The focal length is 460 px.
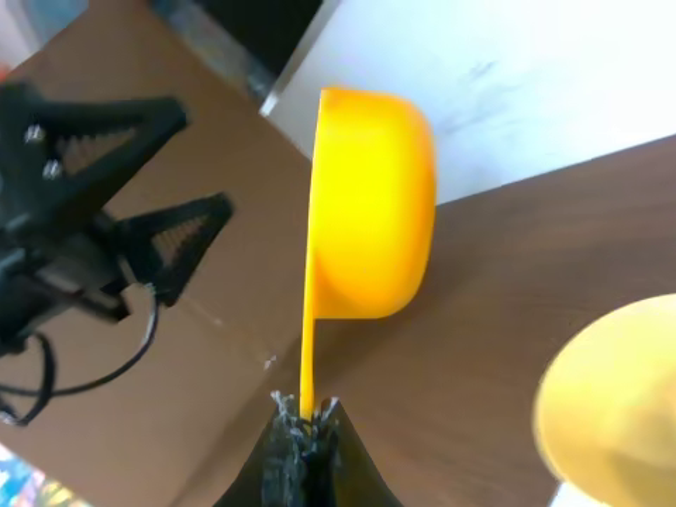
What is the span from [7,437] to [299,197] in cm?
71.9

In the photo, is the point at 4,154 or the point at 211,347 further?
the point at 211,347

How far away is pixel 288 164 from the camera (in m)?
1.032

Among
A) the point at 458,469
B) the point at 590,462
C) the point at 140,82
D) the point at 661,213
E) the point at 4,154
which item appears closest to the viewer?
the point at 4,154

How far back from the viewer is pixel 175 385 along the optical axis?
2.915ft

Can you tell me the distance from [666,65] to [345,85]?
45.6 centimetres

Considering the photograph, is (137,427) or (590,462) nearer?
(590,462)

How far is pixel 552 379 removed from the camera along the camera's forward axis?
0.904 feet

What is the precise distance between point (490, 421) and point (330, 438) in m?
0.377

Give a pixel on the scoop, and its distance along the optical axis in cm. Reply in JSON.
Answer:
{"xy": [371, 204], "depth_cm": 10.1}

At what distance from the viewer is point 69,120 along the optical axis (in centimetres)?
19.6

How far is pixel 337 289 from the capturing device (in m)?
0.105

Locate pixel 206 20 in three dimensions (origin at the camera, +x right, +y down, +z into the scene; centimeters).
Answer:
(-29.7, -52.5, 101.1)

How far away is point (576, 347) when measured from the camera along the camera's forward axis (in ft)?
0.916

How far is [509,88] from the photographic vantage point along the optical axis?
1.882 ft

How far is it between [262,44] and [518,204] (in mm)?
653

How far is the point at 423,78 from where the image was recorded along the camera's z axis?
64.9 cm

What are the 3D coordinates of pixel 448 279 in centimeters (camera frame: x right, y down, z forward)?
(15.3, 3.6, 64.5)
